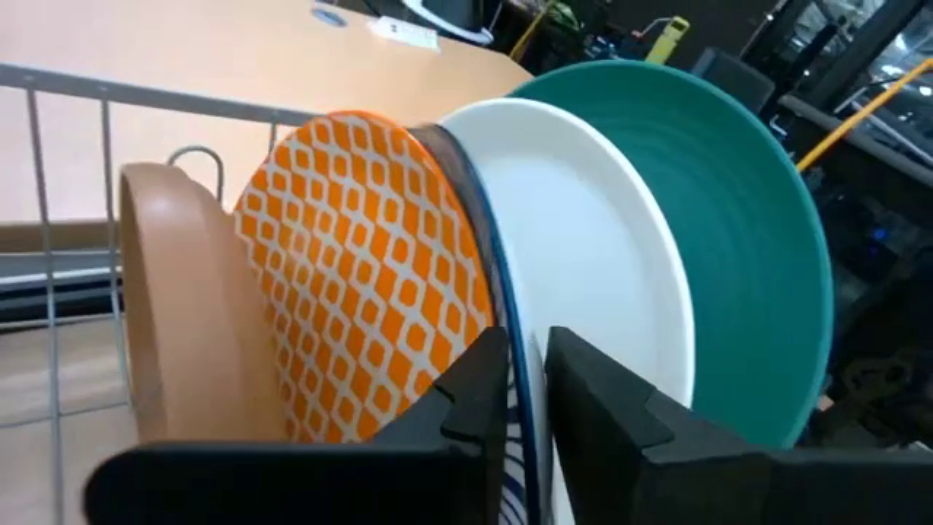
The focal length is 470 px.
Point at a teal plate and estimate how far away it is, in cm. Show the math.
Location: (710, 161)
Edges: (613, 62), (813, 408)
Span in the image = sqrt((813 - 613)**2 + (408 - 62)**2) = 400 px
Physical span ~ 18.3 cm
Depth = focal length * physical span / span in the image = 470 * 18.3 / 400 = 21.5 cm
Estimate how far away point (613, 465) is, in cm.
6.4
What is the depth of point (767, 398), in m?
0.200
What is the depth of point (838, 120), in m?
0.777
